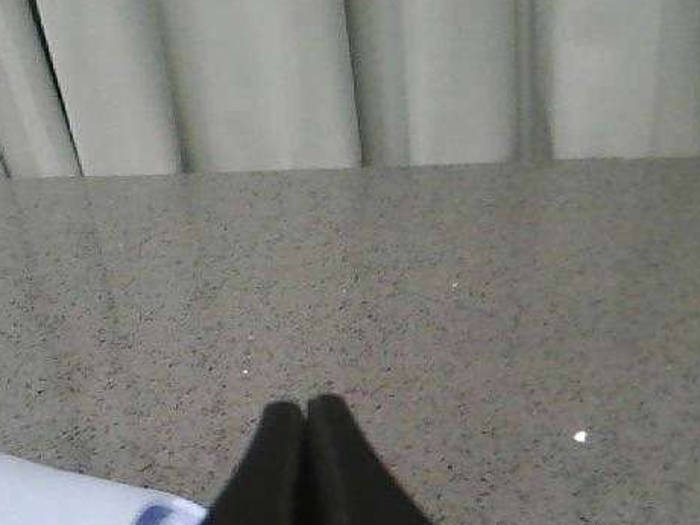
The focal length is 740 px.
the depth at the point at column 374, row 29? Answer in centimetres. Somewhere near 62.7 centimetres.
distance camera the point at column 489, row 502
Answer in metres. Looks like 0.341 metres.
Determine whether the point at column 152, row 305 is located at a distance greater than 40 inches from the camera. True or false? False.
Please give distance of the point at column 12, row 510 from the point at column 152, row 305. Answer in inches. Approximately 8.6 inches.
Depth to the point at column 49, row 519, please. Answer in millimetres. I'd estimate 282 millimetres.
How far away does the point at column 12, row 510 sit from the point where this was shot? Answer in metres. About 0.281 metres.
